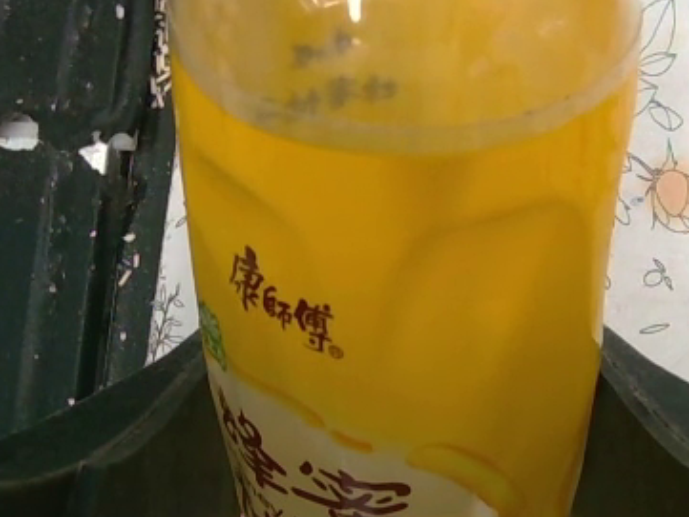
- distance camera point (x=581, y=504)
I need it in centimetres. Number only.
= 11.7
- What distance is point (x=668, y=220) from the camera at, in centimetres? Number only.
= 20.8
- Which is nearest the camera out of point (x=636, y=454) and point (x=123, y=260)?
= point (x=636, y=454)
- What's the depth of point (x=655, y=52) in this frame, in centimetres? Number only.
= 20.9
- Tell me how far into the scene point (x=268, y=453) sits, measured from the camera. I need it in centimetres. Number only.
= 9.4
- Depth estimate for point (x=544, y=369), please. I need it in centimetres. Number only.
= 8.6
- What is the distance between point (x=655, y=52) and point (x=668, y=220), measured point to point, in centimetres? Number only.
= 4.9
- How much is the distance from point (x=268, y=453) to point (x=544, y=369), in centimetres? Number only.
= 3.5
